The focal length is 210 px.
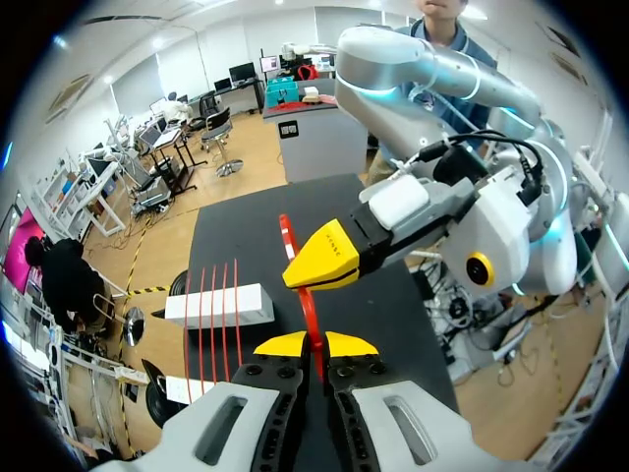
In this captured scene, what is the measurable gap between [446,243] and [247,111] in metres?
5.08

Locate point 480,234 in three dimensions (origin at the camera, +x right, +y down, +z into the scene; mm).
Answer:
(103, -6, 105)

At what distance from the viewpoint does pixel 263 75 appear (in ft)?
10.27

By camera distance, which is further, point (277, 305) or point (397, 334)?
point (277, 305)

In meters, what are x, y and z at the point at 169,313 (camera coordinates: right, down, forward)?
(-0.380, 0.178, 0.407)

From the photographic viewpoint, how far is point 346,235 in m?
0.11

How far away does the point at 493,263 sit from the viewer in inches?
3.90

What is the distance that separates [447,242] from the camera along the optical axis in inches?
5.70

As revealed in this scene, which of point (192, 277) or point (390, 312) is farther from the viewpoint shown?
point (192, 277)

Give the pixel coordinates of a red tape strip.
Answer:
(314, 317)

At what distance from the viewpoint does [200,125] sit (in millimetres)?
2320

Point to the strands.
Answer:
(212, 315)

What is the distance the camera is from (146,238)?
1810 mm

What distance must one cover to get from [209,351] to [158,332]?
1.34 meters

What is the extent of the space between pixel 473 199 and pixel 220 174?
8.916 feet

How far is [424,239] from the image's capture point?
149 millimetres

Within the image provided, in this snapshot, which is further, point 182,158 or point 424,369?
point 182,158

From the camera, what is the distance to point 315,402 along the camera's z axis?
37.8cm

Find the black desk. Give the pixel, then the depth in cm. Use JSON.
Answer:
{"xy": [246, 231], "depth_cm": 69.2}
